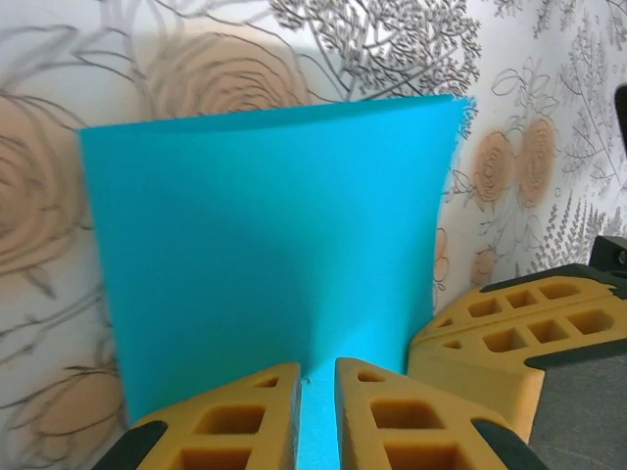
In this picture, how far from the camera is the paper at pixel (x=265, y=245) (meters)?

0.077

Checking: how far is the point at (x=290, y=91) from my camera right now (meters)?

0.079

Report the depth value at the point at (x=307, y=330). In meters, please.

0.091

